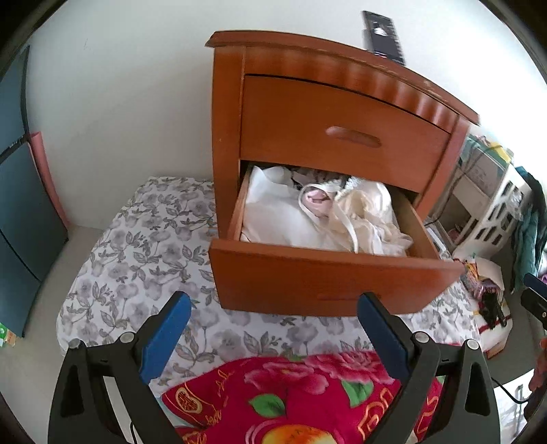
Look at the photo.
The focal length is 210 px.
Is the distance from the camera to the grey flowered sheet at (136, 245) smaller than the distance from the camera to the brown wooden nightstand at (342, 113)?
no

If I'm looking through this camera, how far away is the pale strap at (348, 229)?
290 mm

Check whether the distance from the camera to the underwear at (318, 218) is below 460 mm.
yes

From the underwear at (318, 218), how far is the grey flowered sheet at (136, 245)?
498 mm

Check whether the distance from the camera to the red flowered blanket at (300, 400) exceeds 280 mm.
no

